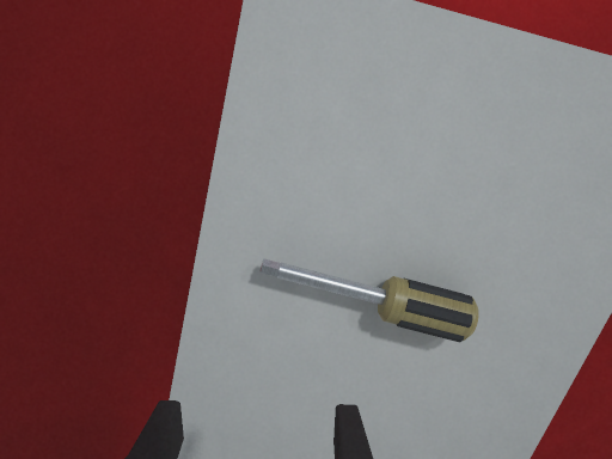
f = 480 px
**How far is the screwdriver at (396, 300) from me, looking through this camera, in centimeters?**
25.7 centimeters

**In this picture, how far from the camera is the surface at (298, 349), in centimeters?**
30.1 centimeters

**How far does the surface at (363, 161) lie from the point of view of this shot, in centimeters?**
25.7 centimeters

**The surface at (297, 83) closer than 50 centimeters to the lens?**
yes

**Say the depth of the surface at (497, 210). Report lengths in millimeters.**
264 millimeters

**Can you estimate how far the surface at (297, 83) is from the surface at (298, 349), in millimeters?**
159 millimeters

